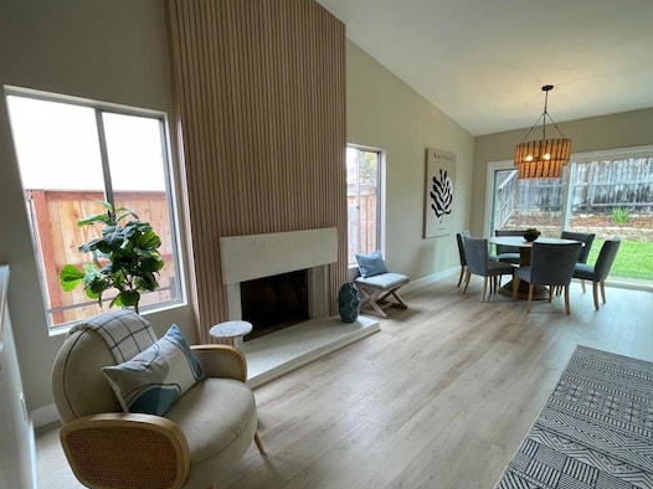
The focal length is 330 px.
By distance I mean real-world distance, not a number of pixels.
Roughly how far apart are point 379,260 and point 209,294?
225 cm

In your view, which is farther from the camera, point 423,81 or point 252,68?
point 423,81

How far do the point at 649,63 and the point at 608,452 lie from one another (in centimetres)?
397

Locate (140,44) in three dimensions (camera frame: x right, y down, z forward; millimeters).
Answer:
(-1318, -1409, 2371)

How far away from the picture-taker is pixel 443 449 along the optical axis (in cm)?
183

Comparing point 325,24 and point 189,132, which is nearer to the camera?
point 189,132

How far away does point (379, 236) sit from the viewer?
4623mm

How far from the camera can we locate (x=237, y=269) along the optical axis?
9.43ft

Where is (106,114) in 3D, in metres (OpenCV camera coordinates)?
(-1.60, -0.93, 2.39)

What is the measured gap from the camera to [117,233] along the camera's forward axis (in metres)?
1.99

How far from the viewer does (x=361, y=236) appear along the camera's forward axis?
178 inches

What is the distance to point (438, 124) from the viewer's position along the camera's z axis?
17.6ft

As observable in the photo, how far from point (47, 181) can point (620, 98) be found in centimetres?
628

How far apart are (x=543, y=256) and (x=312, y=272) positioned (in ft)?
8.92

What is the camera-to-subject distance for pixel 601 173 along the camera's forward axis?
16.7ft

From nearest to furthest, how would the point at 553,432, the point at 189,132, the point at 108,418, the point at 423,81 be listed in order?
1. the point at 108,418
2. the point at 553,432
3. the point at 189,132
4. the point at 423,81

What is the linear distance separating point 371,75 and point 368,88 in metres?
0.18

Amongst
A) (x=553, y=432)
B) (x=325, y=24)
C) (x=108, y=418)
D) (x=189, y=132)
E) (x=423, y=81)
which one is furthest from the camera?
(x=423, y=81)

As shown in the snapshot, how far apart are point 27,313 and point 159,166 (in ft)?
4.45

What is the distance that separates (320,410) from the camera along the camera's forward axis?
2188 mm

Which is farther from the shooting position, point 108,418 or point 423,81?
point 423,81

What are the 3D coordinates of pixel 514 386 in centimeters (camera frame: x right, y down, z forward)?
(143, 109, 247)

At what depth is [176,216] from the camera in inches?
104
